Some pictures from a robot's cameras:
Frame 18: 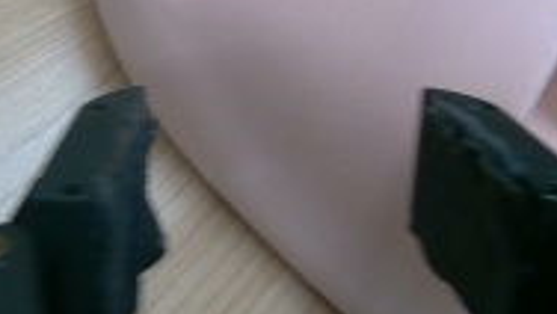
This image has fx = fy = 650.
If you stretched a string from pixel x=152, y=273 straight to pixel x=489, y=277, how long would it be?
~0.103 meters.
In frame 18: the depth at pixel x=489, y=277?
~0.084 meters.
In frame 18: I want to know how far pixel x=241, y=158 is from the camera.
~0.165 meters.
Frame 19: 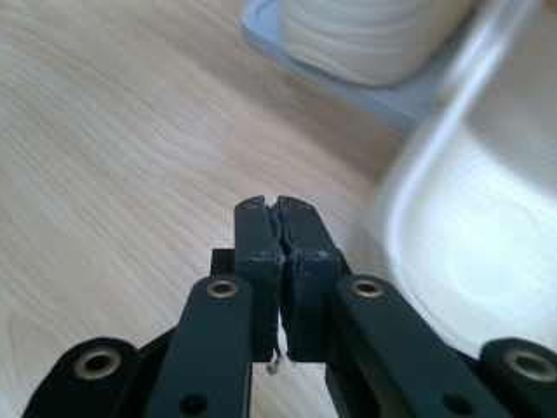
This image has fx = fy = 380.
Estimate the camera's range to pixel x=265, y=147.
~0.208 meters.
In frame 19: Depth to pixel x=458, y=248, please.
~0.175 meters.
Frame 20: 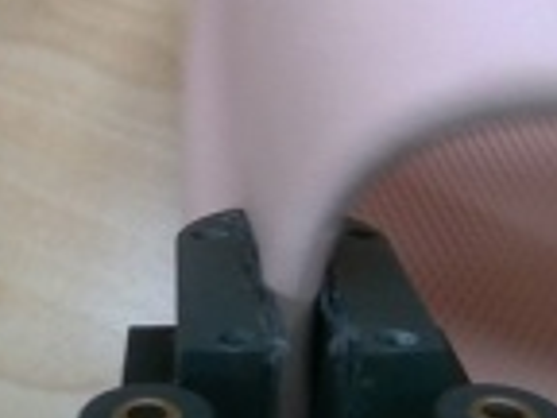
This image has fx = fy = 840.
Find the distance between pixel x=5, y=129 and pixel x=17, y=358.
~0.050 meters.
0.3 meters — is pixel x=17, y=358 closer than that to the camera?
Yep.
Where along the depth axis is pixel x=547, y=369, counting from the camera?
~0.147 meters.
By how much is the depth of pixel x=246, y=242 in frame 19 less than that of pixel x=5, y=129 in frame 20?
0.091 meters.
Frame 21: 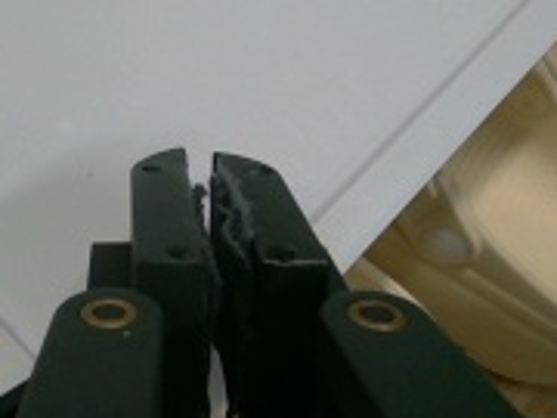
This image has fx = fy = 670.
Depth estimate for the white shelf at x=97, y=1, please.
~0.123 meters.
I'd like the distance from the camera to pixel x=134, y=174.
~0.090 meters.
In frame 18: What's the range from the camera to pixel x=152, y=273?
~0.167 meters.
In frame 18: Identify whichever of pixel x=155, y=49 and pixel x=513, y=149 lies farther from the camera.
Pixel x=155, y=49.
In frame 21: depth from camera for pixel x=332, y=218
~0.120 meters.
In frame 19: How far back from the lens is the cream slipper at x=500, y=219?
~0.180 meters.
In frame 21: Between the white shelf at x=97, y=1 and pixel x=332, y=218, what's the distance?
~0.059 meters.
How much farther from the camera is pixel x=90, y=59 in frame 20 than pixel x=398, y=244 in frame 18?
0.029 meters.
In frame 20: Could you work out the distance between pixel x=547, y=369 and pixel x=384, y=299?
~0.075 meters.
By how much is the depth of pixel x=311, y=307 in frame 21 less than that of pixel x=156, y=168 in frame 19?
0.123 meters.
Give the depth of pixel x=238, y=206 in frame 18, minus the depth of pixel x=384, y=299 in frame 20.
0.090 meters.
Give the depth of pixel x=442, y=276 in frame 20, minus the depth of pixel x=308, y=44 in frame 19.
-0.032 meters.
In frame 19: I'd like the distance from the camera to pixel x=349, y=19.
~0.174 meters.
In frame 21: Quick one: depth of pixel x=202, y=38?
~0.127 meters.
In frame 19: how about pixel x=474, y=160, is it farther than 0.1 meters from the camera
Yep.
